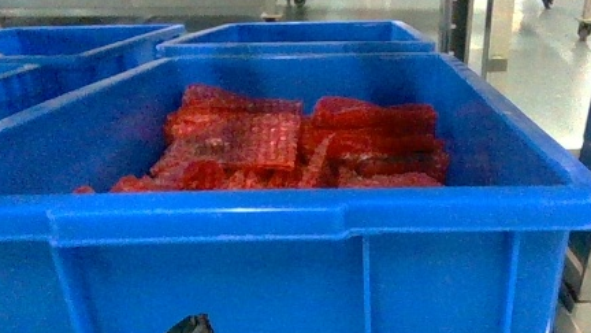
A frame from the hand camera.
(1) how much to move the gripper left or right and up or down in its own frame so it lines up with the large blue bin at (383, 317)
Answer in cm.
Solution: Left: 0.8 cm, down: 10.7 cm.
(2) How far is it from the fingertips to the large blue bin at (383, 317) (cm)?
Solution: 16.4 cm.
